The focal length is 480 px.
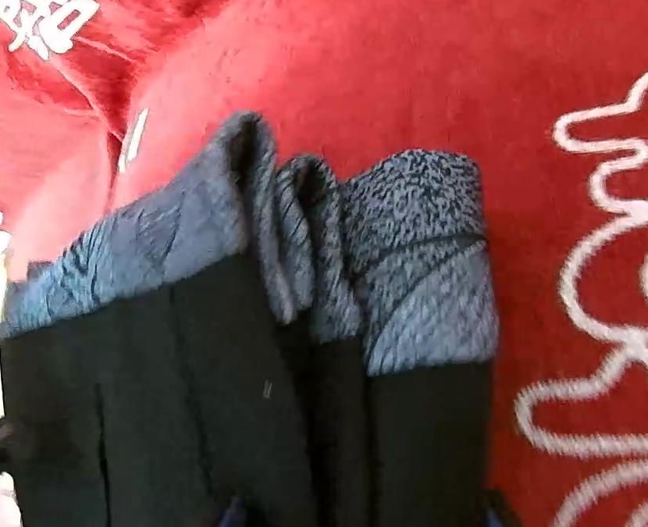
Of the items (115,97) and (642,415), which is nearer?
(642,415)

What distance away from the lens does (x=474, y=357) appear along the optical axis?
10.1cm

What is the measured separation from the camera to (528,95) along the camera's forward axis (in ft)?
0.51

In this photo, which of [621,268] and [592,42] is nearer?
[621,268]

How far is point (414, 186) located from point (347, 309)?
0.112 feet

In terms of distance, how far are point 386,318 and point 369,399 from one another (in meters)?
0.02

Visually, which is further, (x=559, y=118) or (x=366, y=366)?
(x=559, y=118)

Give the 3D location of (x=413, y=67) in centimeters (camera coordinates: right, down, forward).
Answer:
(3.6, -8.7, 19.4)

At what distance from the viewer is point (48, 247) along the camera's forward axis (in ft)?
1.55

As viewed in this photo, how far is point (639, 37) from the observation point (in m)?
0.13

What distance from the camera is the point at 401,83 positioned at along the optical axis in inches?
7.69

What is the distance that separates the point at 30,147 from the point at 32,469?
16.21 inches

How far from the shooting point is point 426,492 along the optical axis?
0.10 meters

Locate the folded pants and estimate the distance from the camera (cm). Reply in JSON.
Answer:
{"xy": [244, 471], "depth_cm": 10.5}

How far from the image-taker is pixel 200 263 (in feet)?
0.36

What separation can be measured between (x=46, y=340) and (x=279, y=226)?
5.86 inches

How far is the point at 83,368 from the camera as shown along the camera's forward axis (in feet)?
0.57

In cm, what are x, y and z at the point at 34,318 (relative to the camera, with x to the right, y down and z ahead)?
(-13.9, 1.8, 20.0)
